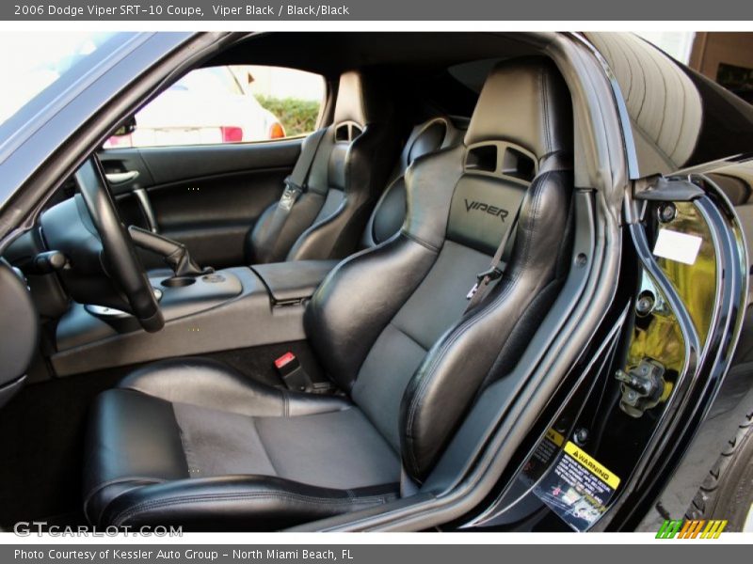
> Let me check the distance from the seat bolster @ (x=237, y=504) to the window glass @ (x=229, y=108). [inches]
62.9 in
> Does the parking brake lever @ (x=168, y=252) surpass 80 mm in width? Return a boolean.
false
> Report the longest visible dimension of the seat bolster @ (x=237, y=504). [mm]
424 mm
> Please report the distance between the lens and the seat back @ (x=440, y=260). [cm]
161.7 cm
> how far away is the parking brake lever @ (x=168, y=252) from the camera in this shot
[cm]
167.0 cm
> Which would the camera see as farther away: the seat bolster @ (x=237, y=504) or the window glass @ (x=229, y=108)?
the window glass
